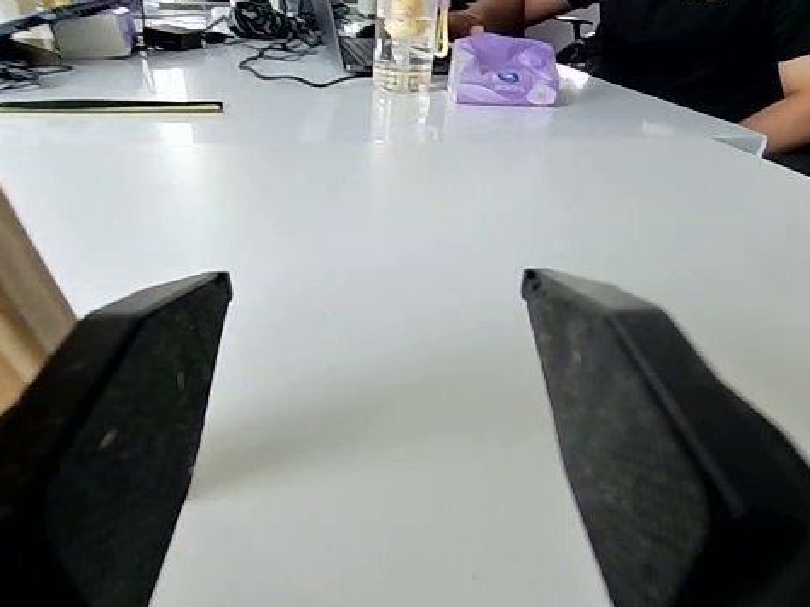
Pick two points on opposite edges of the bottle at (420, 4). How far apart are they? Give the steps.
True span ≈ 8.5 cm
Endpoints: (376, 2), (446, 6)
Apparent span = √((446 - 376)² + (6 - 2)²) = 70 px
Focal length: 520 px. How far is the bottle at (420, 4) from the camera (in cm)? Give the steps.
Depth = focal length · true span / apparent span = 520 · 8.5 / 70 = 63.1 cm
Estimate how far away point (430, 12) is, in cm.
62.4
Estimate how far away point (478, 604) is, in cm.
12.6
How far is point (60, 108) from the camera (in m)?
0.50
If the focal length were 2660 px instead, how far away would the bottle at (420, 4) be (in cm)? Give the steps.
Depth = focal length · true span / apparent span = 2660 · 8.5 / 70 = 323.0 cm
